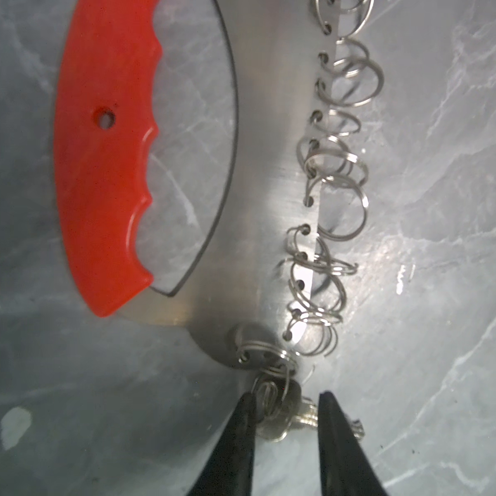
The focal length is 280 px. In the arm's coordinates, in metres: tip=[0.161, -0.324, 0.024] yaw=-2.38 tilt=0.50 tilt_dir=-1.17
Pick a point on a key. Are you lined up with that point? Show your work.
Key: at (289, 414)
Going straight down, the gripper lands at: (278, 388)
Error right in the picture ~ 0.003 m
Error up in the picture ~ -0.007 m
Picture right, in the arm's axes = (cos(yaw), sin(yaw)) = (cos(-2.38), sin(-2.38)) = (-0.724, -0.690)
Picture up, in the arm's axes = (-sin(yaw), cos(yaw)) = (0.690, -0.724)
Move = error right * picture right + error up * picture up = 0.003 * (-0.724, -0.690) + (-0.007) * (0.690, -0.724) = (-0.007, 0.003) m
Target = tip + move = (0.161, -0.324) + (-0.007, 0.003) = (0.154, -0.321) m
Length of the move = sqrt((-0.007)**2 + 0.003**2) = 0.008 m
Lined up (within 0.02 m)? 0.008 < 0.02, so yes
